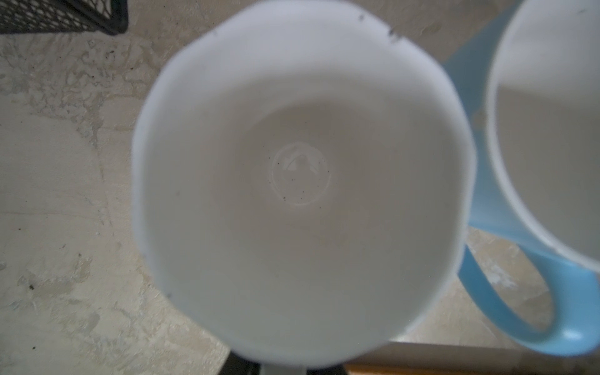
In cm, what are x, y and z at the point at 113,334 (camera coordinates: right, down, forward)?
(-15.0, 12.4, 18.1)

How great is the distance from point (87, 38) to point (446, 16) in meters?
0.283

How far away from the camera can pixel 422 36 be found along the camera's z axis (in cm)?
15.4

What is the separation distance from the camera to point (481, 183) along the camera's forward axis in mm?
62

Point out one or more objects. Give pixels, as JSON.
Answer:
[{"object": "white mug", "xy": [302, 181]}]

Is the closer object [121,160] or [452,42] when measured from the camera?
[452,42]

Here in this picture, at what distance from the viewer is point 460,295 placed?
0.515 feet

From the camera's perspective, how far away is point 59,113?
0.586 ft

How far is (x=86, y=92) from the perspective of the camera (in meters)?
0.176

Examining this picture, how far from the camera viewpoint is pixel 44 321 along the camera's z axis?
7.32 inches

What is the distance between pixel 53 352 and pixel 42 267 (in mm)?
72

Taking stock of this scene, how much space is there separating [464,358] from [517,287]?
0.063 meters

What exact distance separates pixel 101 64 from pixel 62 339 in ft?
0.745

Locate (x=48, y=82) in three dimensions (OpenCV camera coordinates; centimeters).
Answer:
(-20.4, -7.8, 17.9)

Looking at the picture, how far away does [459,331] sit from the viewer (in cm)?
15.8

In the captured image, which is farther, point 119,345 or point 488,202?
point 119,345

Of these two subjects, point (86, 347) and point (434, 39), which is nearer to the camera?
point (434, 39)

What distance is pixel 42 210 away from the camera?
0.600 feet
